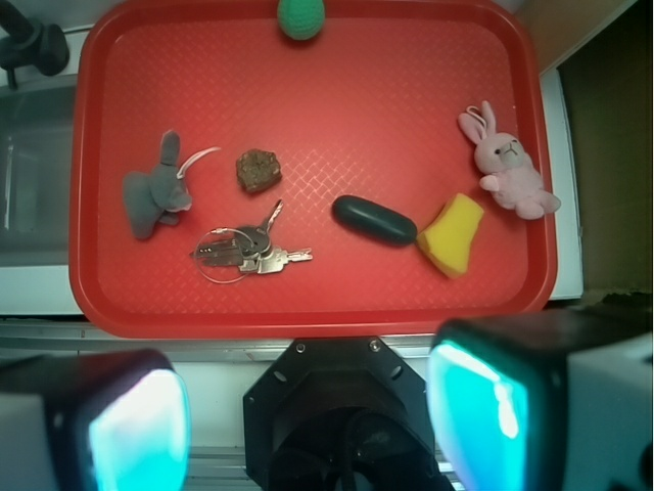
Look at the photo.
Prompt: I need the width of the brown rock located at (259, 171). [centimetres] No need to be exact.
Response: 4 cm

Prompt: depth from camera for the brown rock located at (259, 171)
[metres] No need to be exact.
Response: 0.27 m

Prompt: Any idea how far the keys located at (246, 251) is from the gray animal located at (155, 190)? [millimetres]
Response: 84 mm

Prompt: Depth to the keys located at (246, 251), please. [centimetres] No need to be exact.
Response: 28 cm

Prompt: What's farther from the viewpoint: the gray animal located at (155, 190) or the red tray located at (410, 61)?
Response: the red tray

